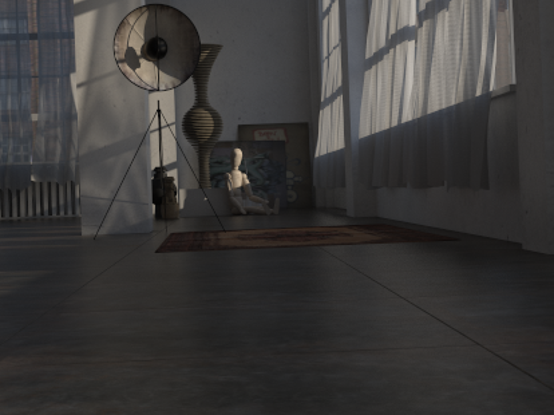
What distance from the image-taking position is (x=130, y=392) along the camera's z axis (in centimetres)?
215

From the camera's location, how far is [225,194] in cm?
1582

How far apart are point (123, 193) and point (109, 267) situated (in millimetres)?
4600

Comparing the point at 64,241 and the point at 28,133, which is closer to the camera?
the point at 64,241

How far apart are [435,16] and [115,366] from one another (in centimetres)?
588

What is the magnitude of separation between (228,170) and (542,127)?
1376cm

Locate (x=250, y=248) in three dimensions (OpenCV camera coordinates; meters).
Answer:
(-0.15, 0.24, 6.97)

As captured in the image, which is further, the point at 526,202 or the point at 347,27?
the point at 347,27

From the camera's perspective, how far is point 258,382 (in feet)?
7.24

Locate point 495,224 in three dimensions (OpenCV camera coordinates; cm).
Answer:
(130, 10, 703)

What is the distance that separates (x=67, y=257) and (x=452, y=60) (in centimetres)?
262

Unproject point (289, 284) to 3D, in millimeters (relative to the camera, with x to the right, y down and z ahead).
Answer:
(47, 280, 4346)

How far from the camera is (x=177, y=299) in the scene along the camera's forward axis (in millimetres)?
3938

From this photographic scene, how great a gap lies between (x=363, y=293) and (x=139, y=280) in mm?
1278

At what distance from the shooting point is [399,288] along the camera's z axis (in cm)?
400

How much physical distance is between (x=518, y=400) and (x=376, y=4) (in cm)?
974

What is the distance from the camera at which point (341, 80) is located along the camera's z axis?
13.2 metres

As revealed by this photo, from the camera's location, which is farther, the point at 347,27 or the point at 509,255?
the point at 347,27

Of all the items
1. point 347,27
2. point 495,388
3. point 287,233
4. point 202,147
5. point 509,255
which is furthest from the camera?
point 202,147

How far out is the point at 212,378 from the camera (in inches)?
89.6

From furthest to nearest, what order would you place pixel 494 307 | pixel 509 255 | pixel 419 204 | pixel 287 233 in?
pixel 419 204, pixel 287 233, pixel 509 255, pixel 494 307

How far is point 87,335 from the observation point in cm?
304

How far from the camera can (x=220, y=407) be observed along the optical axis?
6.45ft
